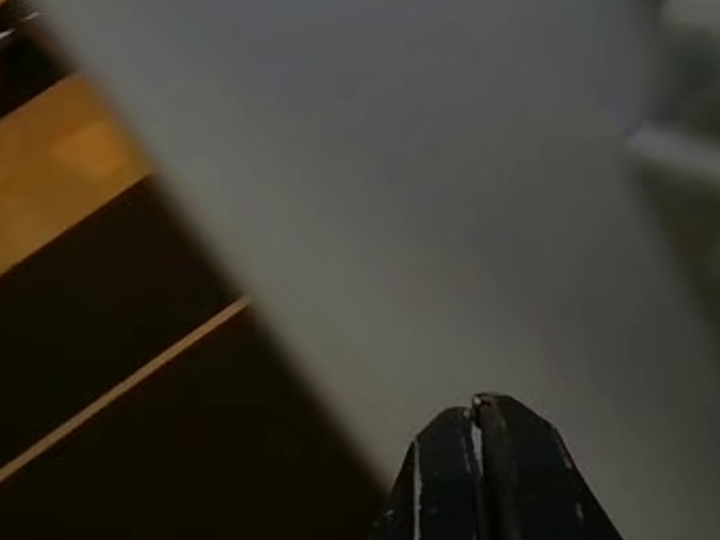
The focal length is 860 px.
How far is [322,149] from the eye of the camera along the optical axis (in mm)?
250

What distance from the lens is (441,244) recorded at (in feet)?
0.91

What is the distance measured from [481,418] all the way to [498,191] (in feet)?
0.61

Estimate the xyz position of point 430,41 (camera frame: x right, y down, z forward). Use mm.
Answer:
(21, -66, 248)

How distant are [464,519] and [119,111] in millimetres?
179

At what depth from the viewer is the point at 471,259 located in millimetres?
282

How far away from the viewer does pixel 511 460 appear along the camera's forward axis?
8.5 centimetres

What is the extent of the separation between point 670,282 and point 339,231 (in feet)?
0.45

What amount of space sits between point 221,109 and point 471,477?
0.560ft

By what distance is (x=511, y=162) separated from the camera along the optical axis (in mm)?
274

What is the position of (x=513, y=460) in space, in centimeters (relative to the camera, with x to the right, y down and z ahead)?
(1.5, 1.9, 8.5)

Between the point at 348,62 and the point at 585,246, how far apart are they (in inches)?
4.38

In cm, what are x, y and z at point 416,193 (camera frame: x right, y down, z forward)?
(1.7, -2.4, 26.5)

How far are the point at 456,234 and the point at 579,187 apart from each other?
4.7cm

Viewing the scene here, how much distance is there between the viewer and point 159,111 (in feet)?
0.76

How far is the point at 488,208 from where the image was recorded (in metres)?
0.28

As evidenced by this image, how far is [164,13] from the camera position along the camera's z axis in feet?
0.73

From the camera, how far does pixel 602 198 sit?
292mm
